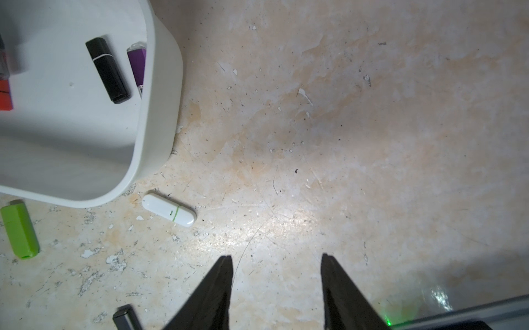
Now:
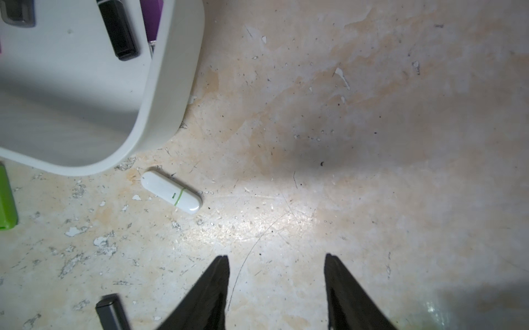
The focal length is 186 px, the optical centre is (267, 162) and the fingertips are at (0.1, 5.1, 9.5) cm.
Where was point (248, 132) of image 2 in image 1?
[230, 151]
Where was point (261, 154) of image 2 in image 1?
[243, 169]
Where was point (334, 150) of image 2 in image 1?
[306, 158]
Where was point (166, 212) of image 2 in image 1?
[167, 227]
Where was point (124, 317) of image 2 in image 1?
[138, 324]
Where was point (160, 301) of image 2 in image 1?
[168, 306]
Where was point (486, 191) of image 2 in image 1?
[442, 179]
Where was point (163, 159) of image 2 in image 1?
[160, 182]
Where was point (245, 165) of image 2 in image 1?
[230, 180]
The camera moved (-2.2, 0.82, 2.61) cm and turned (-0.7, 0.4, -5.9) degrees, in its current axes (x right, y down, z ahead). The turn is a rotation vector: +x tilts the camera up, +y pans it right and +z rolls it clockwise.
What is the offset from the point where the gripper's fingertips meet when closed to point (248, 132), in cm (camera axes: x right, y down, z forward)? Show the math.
Same point in image 1: (230, 151)
Lens distortion: small
Without the rotation = (230, 151) rotated by (0.7, -0.4, 5.9) degrees = (230, 145)
Disparity in x = 230 - 248 = -18 px
Pixels from centre = 230 - 267 = -37 px
Depth = (focal length * move right - pixels from centre * move ahead) / disparity = (186 * (-2.2) - (-37) * 2.61) / (-18) = (-409.2 - (-96.57)) / (-18) = -312.63 / (-18) = 17.4 cm
Right of the camera ~ -1.8 cm
Down from the camera ~ -2.6 cm
From the fingertips = (right, down, depth) - fingertips = (-1.8, -2.6, 17.4) - (0.1, 5.1, 9.5) = (-1.9, -7.7, 7.9) cm
Between the fingers? no
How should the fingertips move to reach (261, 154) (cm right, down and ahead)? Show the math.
Same point in image 1: (243, 169)
Lens distortion: small
Without the rotation = (243, 169) rotated by (0.7, -0.4, 5.9) degrees = (241, 164)
Disparity in x = 241 - 261 = -20 px
Pixels from centre = 241 - 267 = -26 px
Depth = (focal length * move right - pixels from centre * move ahead) / disparity = (186 * (-2.2) - (-26) * 2.61) / (-20) = (-409.2 - (-67.86)) / (-20) = -341.34 / (-20) = 17.1 cm
Right of the camera = (x - centre x) * depth / focal length = (261 - 267) * 17.1 / 186 = -0.6 cm
Down from the camera = (y - centre y) * depth / focal length = (154 - 162) * 17.1 / 186 = -0.7 cm
From the fingertips = (right, down, depth) - fingertips = (-0.6, -0.7, 17.1) - (0.1, 5.1, 9.5) = (-0.7, -5.8, 7.6) cm
Between the fingers? no
